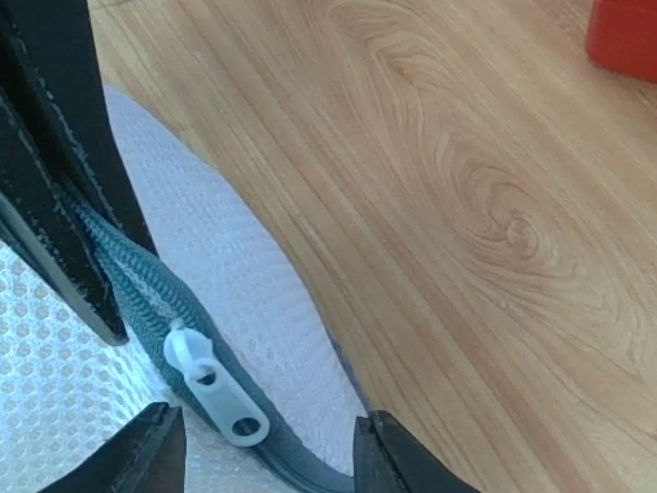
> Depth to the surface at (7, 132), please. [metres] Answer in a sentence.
The camera is separated from the surface at (7, 132) by 0.119 metres.
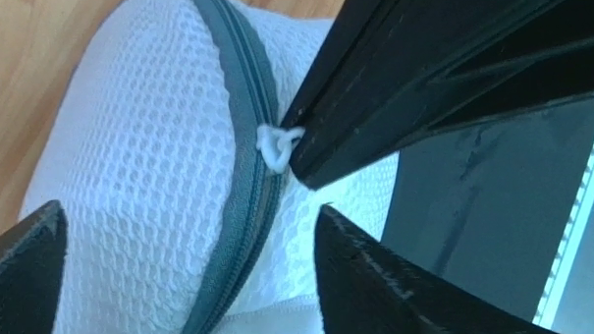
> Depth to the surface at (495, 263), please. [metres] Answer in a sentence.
The camera is separated from the surface at (495, 263) by 0.355 metres.
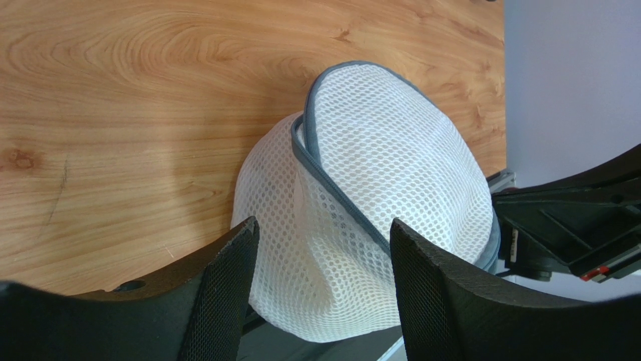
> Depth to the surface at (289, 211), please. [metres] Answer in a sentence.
The camera is separated from the surface at (289, 211) by 0.172 metres.
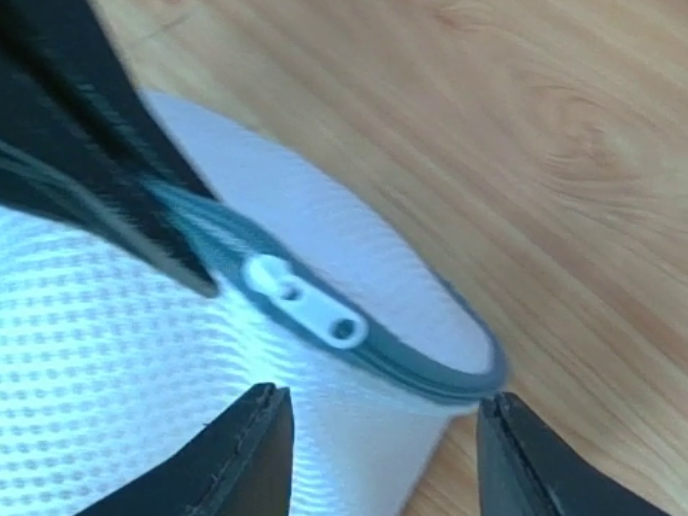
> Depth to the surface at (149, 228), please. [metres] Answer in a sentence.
The camera is separated from the surface at (149, 228) by 0.172 metres.
